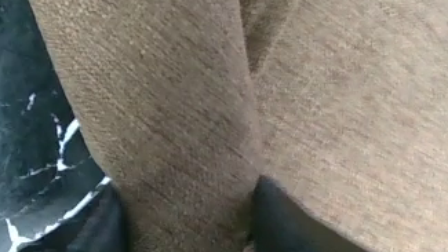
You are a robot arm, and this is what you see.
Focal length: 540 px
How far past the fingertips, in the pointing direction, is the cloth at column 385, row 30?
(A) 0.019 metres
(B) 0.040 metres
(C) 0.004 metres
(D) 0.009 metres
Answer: B
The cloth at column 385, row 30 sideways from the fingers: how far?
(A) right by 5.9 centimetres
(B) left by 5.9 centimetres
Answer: A
